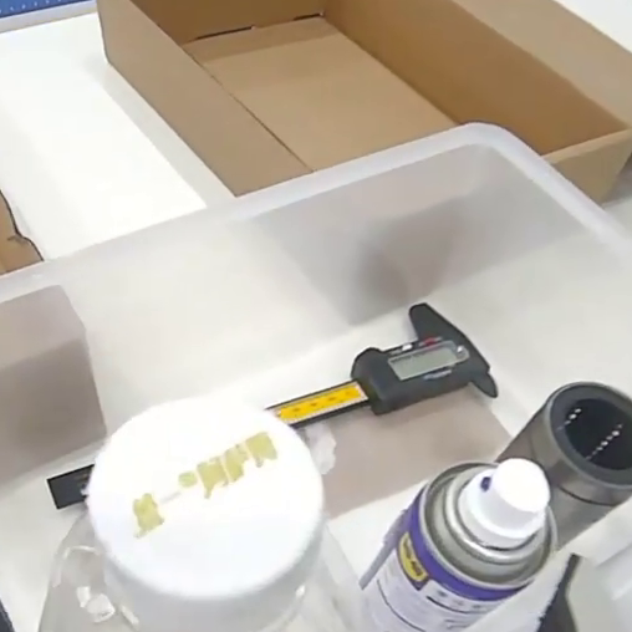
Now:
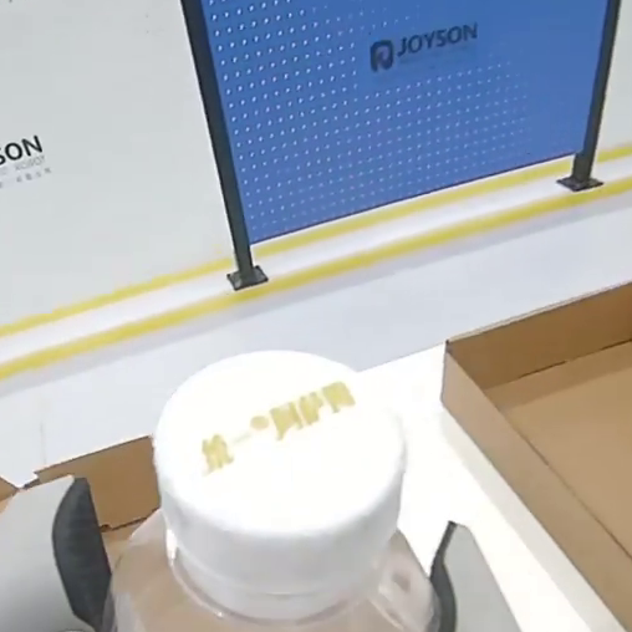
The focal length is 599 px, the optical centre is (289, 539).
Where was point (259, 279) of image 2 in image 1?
out of view
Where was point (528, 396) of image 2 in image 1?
[207, 55]
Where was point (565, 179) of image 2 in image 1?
out of view
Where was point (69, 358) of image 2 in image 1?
out of view
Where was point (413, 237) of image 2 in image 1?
hidden
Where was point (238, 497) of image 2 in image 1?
moved
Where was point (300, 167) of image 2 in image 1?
out of view
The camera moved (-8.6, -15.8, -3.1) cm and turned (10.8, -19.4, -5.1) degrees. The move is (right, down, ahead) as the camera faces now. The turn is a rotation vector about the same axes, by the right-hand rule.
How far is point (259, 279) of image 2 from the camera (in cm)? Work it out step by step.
Same point in image 1: out of view, so can't triangulate
Depth ~ 231.1 cm
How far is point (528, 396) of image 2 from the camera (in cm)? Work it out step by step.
Same point in image 1: (207, 55)
Lens distortion: too large to triangulate
Depth ~ 53.8 cm
